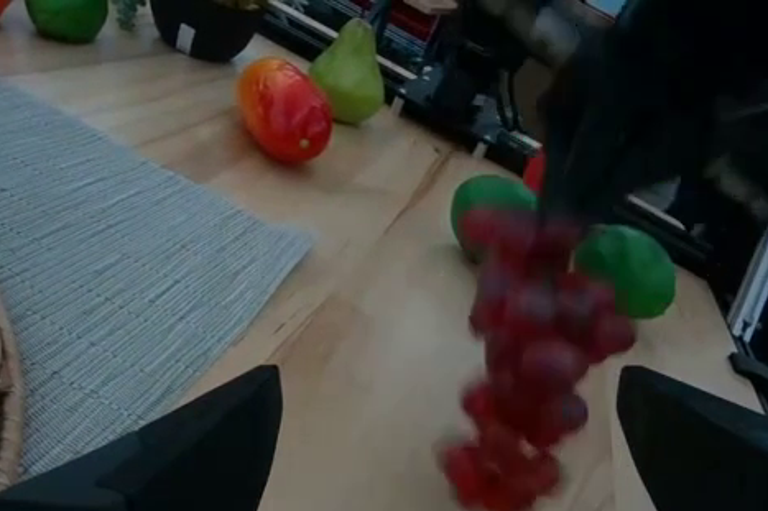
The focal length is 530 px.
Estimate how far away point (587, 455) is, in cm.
29.8
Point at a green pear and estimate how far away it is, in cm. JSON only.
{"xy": [344, 71], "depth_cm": 48.6}
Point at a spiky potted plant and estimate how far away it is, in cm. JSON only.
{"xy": [204, 27], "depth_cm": 46.4}
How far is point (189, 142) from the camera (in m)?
0.371
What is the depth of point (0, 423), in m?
0.171
